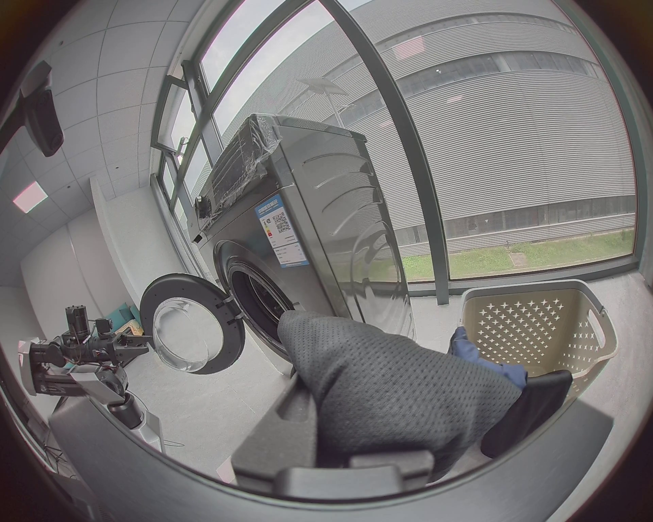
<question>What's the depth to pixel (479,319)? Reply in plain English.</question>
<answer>It's 39.1 cm away.</answer>
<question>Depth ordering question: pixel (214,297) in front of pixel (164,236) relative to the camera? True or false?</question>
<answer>true</answer>
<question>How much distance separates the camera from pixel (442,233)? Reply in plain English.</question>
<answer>69.6 cm or so.</answer>
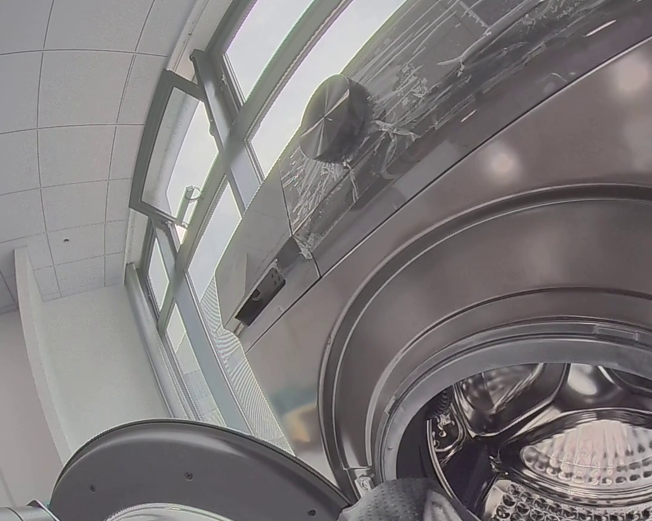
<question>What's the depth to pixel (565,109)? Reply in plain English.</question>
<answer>It's 11.2 cm away.</answer>
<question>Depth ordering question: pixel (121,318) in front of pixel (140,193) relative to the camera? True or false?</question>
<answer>false</answer>
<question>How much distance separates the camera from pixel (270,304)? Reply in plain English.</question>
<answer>31.7 cm or so.</answer>
